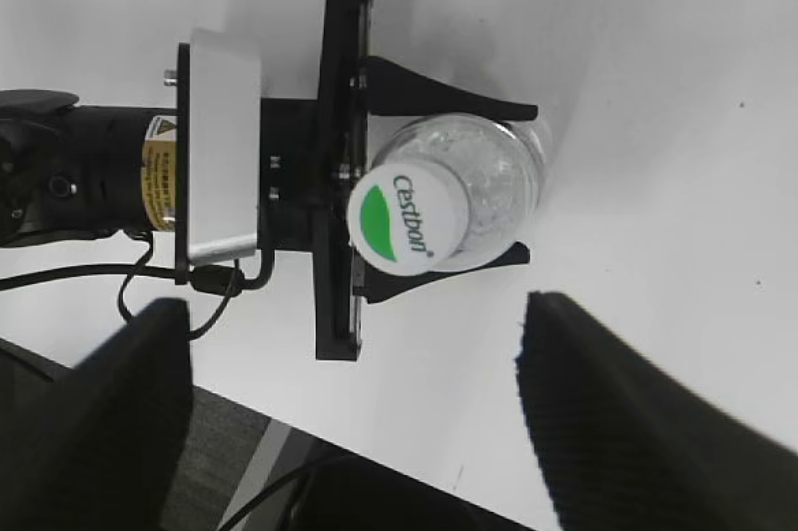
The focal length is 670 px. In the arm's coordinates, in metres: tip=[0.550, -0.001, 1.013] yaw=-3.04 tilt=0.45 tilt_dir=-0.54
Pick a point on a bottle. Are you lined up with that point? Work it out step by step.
Bottle: pixel (444, 201)
Spot straight below the gripper: (433, 269)
Gap right in the picture: about 0.003 m
Gap up in the picture: about 0.018 m
Picture right, in the arm's axes = (cos(yaw), sin(yaw)) = (cos(-3.04), sin(-3.04)) = (-0.995, -0.101)
Picture up, in the arm's axes = (-sin(yaw), cos(yaw)) = (0.101, -0.995)
Move = gap right * picture right + gap up * picture up = 0.003 * (-0.995, -0.101) + 0.018 * (0.101, -0.995) = (-0.001, -0.018) m
Target = tip + move = (0.550, -0.001) + (-0.001, -0.018) = (0.549, -0.019) m
Distance to move = sqrt((-0.001)^2 + (-0.018)^2) = 0.018 m
Lined up (within 0.02 m)? 0.018 < 0.02, so yes
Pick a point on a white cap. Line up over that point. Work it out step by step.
White cap: pixel (407, 214)
Spot straight below the gripper: (433, 269)
Gap right in the picture: about -0.007 m
Gap up in the picture: about 0.014 m
Picture right, in the arm's axes = (cos(yaw), sin(yaw)) = (cos(-3.04), sin(-3.04)) = (-0.995, -0.101)
Picture up, in the arm's axes = (-sin(yaw), cos(yaw)) = (0.101, -0.995)
Move = gap right * picture right + gap up * picture up = -0.007 * (-0.995, -0.101) + 0.014 * (0.101, -0.995) = (0.008, -0.013) m
Target = tip + move = (0.550, -0.001) + (0.008, -0.013) = (0.558, -0.014) m
Distance to move = sqrt(0.008^2 + (-0.013)^2) = 0.015 m
Lined up before moving (within 0.02 m)? 0.015 < 0.02, so yes
